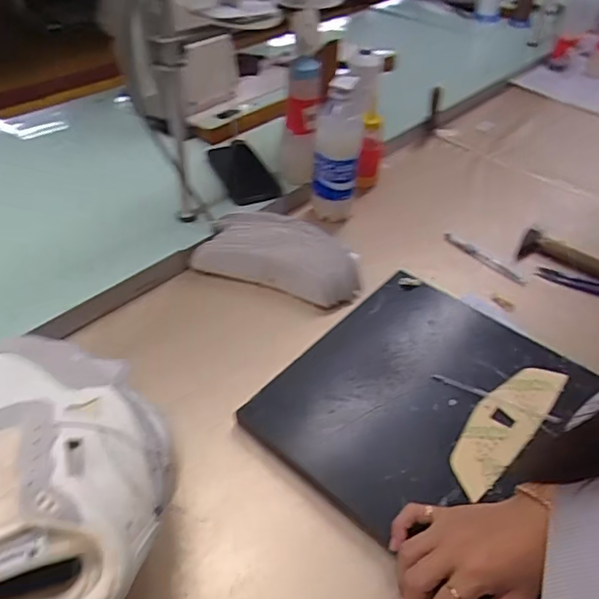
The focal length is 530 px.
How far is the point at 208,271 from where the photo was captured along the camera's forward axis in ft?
2.287

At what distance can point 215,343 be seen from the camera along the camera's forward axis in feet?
2.070

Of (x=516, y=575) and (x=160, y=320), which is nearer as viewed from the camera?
(x=516, y=575)

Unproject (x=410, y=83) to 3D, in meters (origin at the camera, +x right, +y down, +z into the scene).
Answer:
(0.274, -0.532, 1.300)

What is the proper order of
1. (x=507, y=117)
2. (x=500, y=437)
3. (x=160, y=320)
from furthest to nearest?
(x=507, y=117) → (x=160, y=320) → (x=500, y=437)

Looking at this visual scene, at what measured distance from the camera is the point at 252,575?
439 mm

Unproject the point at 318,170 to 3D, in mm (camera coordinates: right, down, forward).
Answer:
(27, -180, 739)

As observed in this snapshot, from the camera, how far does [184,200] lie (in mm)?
738

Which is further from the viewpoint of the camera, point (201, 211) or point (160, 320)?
point (201, 211)

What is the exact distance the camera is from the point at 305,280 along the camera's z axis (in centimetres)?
66.8

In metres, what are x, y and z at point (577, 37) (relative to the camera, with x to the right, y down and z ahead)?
(0.655, -0.617, 1.243)

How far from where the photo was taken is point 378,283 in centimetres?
69.8

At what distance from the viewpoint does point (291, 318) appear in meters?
0.660

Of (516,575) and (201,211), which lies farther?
(201,211)

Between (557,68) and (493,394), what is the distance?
101.2 cm

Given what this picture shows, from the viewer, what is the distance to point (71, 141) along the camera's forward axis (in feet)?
3.044

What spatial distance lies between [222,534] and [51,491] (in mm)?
176

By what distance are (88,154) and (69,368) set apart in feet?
1.990

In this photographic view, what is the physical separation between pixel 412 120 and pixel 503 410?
1016 mm

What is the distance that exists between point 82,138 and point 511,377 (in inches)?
31.43

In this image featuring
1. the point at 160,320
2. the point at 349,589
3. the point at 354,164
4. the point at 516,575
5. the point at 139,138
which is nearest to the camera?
the point at 516,575

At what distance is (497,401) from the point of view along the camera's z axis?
0.545 m

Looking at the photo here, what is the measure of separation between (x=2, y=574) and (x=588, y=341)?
0.693 m
